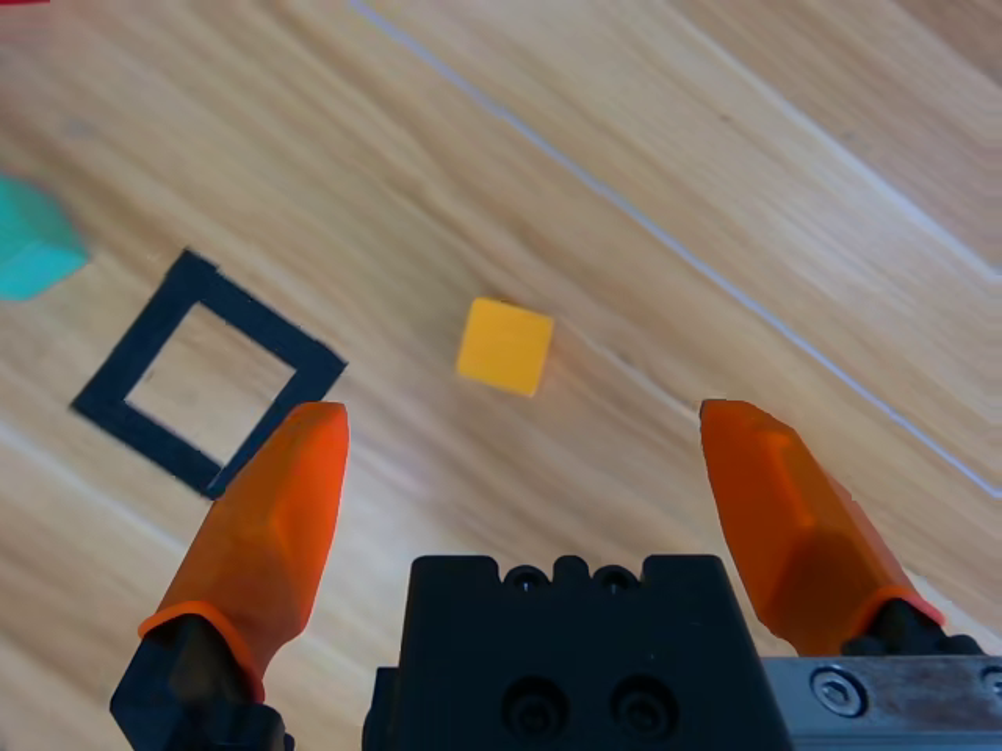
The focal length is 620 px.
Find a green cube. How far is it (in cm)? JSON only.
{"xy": [43, 251], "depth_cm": 27.8}
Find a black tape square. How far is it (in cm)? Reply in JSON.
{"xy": [193, 282], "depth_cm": 31.5}
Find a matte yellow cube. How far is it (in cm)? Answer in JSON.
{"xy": [506, 340], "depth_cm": 28.7}
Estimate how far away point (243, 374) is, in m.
0.32
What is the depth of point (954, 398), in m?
0.34
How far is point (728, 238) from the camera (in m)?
0.33
